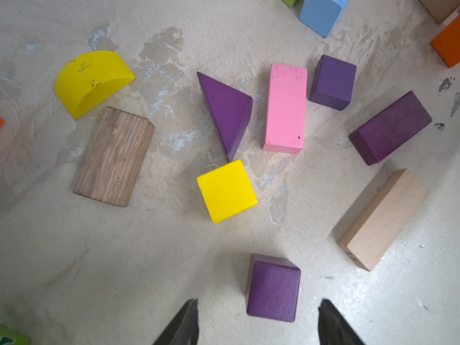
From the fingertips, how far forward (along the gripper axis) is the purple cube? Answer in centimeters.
2.7 cm
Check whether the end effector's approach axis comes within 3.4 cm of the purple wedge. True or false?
False
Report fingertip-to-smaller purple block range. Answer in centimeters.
15.5 cm
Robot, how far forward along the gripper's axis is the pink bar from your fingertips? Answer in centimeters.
10.5 cm
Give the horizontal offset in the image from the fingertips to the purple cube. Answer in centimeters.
Right by 0.8 cm
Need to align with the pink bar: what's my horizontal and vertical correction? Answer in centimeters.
Right by 1.9 cm / up by 6.3 cm
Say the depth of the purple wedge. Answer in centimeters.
14.1 cm
